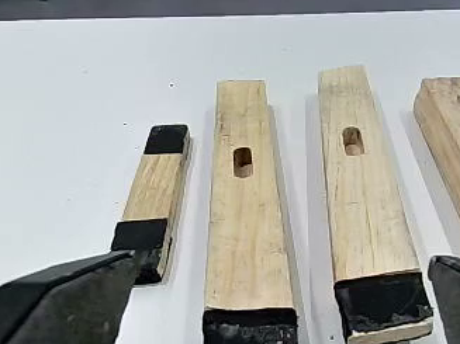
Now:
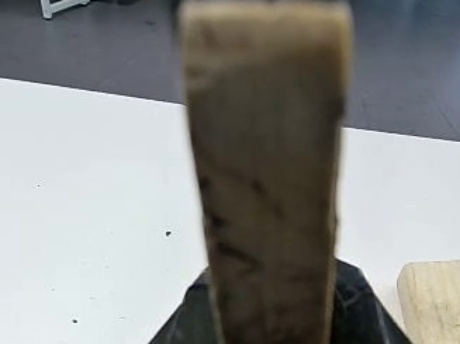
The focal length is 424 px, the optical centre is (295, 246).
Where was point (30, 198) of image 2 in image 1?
[82, 81]
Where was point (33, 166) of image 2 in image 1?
[78, 66]
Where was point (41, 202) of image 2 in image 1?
[89, 82]
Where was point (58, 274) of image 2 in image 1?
[109, 111]
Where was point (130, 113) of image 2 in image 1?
[134, 28]
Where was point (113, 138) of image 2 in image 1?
[126, 44]
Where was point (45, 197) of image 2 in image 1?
[91, 79]
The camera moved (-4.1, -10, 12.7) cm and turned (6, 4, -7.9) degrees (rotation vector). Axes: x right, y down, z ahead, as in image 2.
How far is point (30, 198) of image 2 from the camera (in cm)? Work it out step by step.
Same point in image 1: (82, 81)
Lens distortion: small
With the camera's turn undone = (82, 81) rotated by (-6, -4, 7.9) degrees = (75, 96)
Parallax in y = 96 - 198 = -102 px
Pixels from centre = 96 - 246 = -150 px
Depth = (focal length * move down - pixels from centre * move ahead) / parallax = (424 * (-10) - (-150) * 12.7) / (-102) = (-4240 - (-1905)) / (-102) = -2335 / (-102) = 22.9 cm
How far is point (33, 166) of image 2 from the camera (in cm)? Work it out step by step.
Same point in image 1: (78, 66)
Lens distortion: small
With the camera's turn undone = (78, 66) rotated by (-6, -4, 7.9) degrees = (74, 81)
Parallax in y = 81 - 166 = -85 px
Pixels from centre = 81 - 246 = -165 px
Depth = (focal length * move down - pixels from centre * move ahead) / parallax = (424 * (-10) - (-165) * 12.7) / (-85) = (-4240 - (-2095.5)) / (-85) = -2144.5 / (-85) = 25.2 cm
